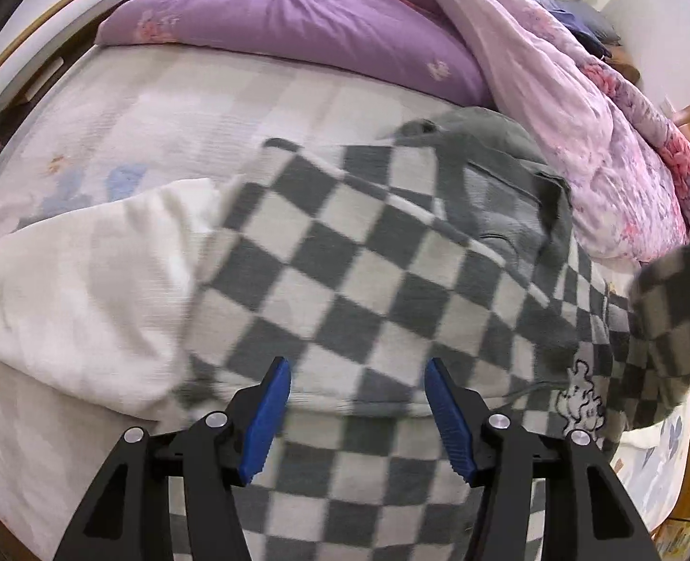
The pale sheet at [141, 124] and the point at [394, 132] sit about 32.5 cm from each other.
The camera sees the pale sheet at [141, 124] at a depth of 27.4 cm.
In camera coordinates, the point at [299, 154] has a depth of 25.6 cm.
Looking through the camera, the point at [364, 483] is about 19.5 cm away.
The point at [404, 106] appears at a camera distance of 35.2 cm.
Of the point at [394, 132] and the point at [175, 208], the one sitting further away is the point at [394, 132].
